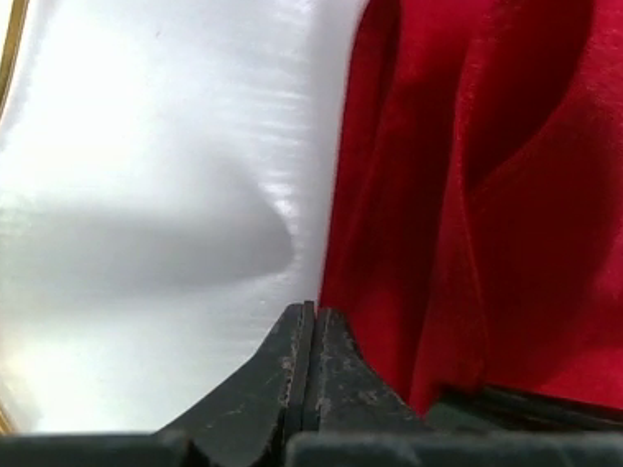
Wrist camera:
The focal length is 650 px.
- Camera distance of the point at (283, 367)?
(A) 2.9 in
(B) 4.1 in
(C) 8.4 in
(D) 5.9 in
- (B) 4.1 in
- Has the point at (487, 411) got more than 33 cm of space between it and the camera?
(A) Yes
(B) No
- (B) No
